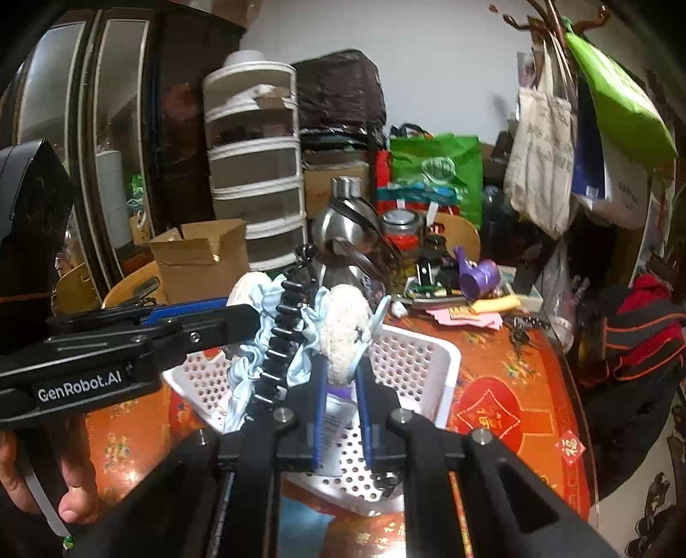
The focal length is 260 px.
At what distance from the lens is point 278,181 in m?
0.552

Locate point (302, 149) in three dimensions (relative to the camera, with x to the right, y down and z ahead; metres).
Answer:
(-0.140, -0.556, 0.891)

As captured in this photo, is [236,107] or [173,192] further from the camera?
[173,192]

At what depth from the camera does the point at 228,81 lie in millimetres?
410

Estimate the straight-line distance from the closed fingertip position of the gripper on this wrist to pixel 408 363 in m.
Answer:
0.221

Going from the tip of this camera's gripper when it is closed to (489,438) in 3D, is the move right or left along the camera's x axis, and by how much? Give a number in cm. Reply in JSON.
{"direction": "right", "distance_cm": 4.5}

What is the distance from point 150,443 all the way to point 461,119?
1.568 metres

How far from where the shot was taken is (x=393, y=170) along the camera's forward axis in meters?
0.999

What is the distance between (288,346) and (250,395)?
3.1cm

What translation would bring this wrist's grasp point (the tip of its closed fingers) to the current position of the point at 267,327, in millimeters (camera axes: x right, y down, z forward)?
(-40, -19, 9)

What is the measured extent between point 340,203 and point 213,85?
45.6 cm

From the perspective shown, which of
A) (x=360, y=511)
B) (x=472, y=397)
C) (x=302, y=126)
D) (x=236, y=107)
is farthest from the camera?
(x=302, y=126)

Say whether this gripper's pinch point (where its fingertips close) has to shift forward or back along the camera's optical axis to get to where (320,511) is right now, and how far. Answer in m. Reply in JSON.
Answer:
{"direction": "forward", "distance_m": 0.094}

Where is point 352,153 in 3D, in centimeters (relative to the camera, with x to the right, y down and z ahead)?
(4.7, -50.6, 84.5)

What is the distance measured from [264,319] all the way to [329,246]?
0.305 metres

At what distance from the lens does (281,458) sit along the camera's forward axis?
0.207ft

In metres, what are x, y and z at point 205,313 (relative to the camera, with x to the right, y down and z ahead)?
(-0.060, 0.009, 0.107)

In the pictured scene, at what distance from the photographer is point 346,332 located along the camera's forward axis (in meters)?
0.121

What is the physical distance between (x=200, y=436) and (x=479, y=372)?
0.439 m

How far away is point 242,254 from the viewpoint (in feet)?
1.832

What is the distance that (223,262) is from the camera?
19.44 inches

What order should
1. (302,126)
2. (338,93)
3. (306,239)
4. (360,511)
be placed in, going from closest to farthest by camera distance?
(360,511), (306,239), (338,93), (302,126)

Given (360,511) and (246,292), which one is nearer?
(246,292)

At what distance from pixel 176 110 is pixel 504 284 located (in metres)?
1.383

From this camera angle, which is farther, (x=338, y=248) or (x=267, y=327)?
(x=338, y=248)

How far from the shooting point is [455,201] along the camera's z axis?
2.898ft

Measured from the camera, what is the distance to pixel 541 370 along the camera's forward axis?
0.366 m
